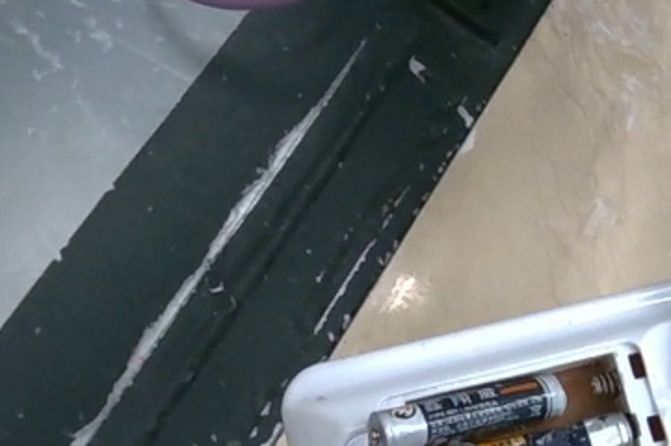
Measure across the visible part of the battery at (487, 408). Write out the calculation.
Real size ≈ 4.2 cm
Edges: (368, 438), (564, 389)
Apparent size = sqrt((564 - 368)^2 + (438 - 389)^2) = 202 px
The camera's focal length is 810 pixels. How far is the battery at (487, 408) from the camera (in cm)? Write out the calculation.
Distance = focal length * real size / apparent size = 810 * 4.2 / 202 = 16.8 cm
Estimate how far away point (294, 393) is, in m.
0.179
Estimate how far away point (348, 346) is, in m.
0.326
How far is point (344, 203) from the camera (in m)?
0.341
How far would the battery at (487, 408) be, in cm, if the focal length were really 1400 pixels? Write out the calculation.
Distance = focal length * real size / apparent size = 1400 * 4.2 / 202 = 29.1 cm
